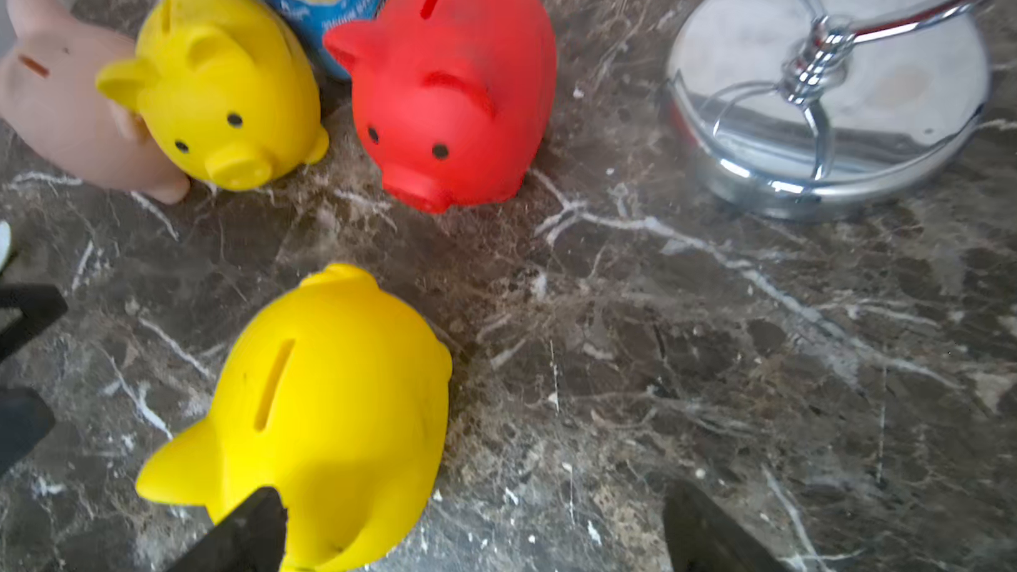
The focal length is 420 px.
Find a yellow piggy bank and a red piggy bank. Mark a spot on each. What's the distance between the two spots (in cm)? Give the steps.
Yellow piggy bank: at (218, 83), depth ≈ 22.7 cm
Red piggy bank: at (451, 65), depth ≈ 16.2 cm
Difference in the image plane ≈ 13.1 cm
Depth difference = 22.7 − 16.2 = 6.5 cm
Total distance = √(difference in the image plane² + depth difference²) = √(13.1² + 6.5²) = 14.6 cm
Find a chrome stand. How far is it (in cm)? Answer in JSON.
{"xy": [822, 120], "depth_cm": 21.0}
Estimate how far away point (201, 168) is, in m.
0.253
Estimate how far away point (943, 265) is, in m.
0.197
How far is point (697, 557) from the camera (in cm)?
8.2
